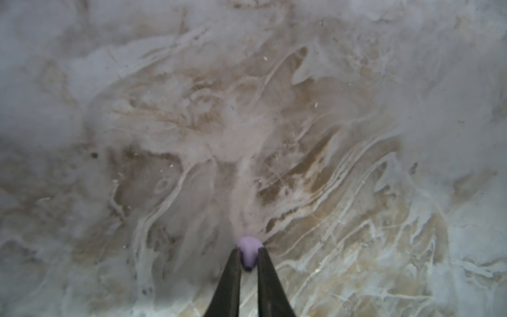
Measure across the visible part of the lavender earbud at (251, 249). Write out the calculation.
Actual size ≈ 1.8 cm
Edge pixels: (247, 236), (256, 265)
Size in the image = √((256 − 247)² + (265 − 236)²) = 30 px
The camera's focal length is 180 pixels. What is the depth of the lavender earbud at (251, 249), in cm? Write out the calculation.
Depth = focal length × actual size / size in the image = 180 × 1.8 / 30 = 10.8 cm
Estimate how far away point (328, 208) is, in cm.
12.0
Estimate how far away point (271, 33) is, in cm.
10.0
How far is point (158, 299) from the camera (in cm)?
9.7
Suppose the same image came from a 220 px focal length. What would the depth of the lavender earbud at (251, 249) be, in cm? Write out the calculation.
Depth = focal length × actual size / size in the image = 220 × 1.8 / 30 = 13.2 cm
